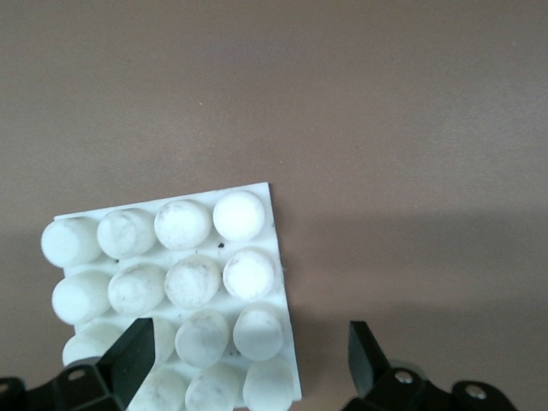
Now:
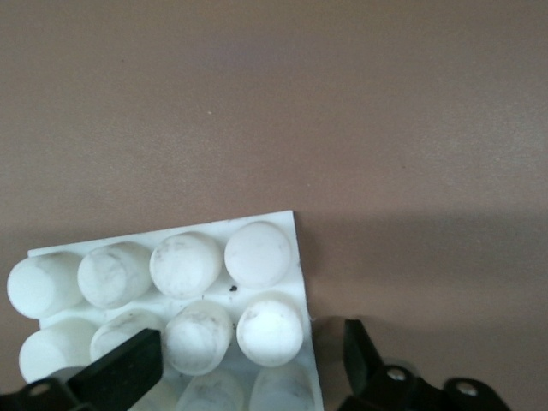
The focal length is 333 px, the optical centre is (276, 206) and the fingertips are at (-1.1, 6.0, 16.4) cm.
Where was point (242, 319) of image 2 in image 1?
[227, 265]
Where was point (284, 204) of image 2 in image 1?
[261, 177]
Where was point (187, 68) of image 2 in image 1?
[182, 66]
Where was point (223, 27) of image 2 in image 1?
[212, 33]
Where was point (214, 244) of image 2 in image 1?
[205, 209]
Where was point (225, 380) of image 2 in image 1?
[214, 316]
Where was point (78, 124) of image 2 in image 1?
[93, 113]
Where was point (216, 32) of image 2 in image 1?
[206, 36]
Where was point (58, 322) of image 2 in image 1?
[81, 272]
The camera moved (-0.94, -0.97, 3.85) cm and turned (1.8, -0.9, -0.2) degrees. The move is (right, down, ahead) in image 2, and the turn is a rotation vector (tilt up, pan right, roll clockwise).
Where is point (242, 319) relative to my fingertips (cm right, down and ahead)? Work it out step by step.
In image 1: (227, 265)
Lens distortion: small
Corrected for the turn = (227, 265) rotated by (-1.8, 0.9, 0.2) degrees = (232, 276)
Disparity in y = 276 - 319 = -43 px
Pixels from centre = 276 - 206 = 70 px
Depth = (focal length * move down - pixels from centre * move ahead) / disparity = (333 * (-0.97) - 70 * 3.85) / (-43) = (-323.01 - 269.5) / (-43) = -592.51 / (-43) = 13.8 cm
Right of the camera = (x - centre x) * depth / focal length = (242 - 276) * 13.8 / 333 = -1.4 cm
Down from the camera = (y - centre y) * depth / focal length = (319 - 206) * 13.8 / 333 = 4.7 cm
Offset = (right, down, depth) - fingertips = (-1.4, 4.7, 13.8) - (-1.1, 6.0, 16.4) = (-0.3, -1.3, -2.6) cm
Would the fingertips close on that exact spot? maybe
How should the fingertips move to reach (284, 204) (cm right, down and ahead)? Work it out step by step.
In image 1: (261, 177)
Lens distortion: small
Corrected for the turn = (261, 177) rotated by (-1.8, 0.9, 0.2) degrees = (266, 187)
Disparity in x = 266 - 284 = -18 px
Pixels from centre = 266 - 276 = -10 px
Depth = (focal length * move right - pixels from centre * move ahead) / disparity = (333 * (-0.94) - (-10) * 3.85) / (-18) = (-313.02 - (-38.5)) / (-18) = -274.52 / (-18) = 15.3 cm
Right of the camera = (x - centre x) * depth / focal length = (284 - 276) * 15.3 / 333 = 0.4 cm
Down from the camera = (y - centre y) * depth / focal length = (204 - 206) * 15.3 / 333 = -0.1 cm
Offset = (right, down, depth) - fingertips = (0.4, -0.1, 15.3) - (-1.1, 6.0, 16.4) = (1.5, -6.1, -1.1) cm
Would the fingertips close on that exact spot? no
